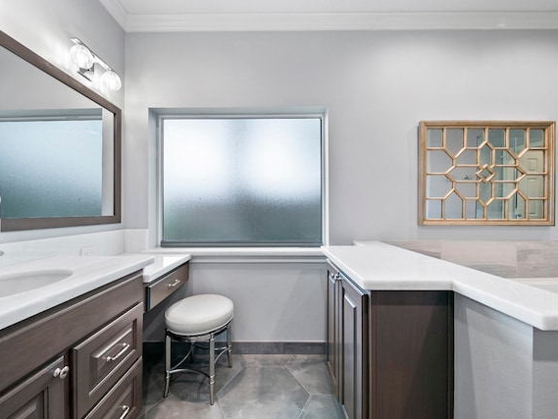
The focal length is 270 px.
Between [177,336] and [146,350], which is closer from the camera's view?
[177,336]

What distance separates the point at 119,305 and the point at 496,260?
2.53 m

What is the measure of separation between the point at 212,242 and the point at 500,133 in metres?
2.46

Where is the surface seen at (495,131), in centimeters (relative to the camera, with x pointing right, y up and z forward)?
(167, 60, 217)

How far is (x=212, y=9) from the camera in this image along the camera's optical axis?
2044 millimetres

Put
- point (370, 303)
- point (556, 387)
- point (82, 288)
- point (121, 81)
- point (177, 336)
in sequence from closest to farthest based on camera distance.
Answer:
point (556, 387) → point (82, 288) → point (370, 303) → point (177, 336) → point (121, 81)

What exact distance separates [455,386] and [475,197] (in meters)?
1.63

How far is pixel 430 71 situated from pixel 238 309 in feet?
7.87

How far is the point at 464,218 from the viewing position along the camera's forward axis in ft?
7.12

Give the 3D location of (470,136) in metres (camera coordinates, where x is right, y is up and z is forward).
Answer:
(1.48, 0.56, 2.18)

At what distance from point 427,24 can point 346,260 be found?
2022mm

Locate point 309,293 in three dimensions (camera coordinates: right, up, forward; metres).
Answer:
(0.24, -0.67, 2.17)

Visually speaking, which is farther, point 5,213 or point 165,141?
point 165,141

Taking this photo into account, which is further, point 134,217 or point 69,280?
point 134,217

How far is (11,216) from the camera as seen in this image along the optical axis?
124 cm

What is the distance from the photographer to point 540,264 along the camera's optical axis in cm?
213

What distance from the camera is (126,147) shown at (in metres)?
2.15

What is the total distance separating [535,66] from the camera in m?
2.19

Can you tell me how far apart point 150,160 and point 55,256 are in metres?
1.03

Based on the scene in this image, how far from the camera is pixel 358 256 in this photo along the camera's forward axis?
1.51m

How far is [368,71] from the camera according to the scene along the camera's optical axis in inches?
85.9

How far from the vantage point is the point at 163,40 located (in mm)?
2133

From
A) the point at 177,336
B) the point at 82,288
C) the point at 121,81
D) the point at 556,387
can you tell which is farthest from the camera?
the point at 121,81
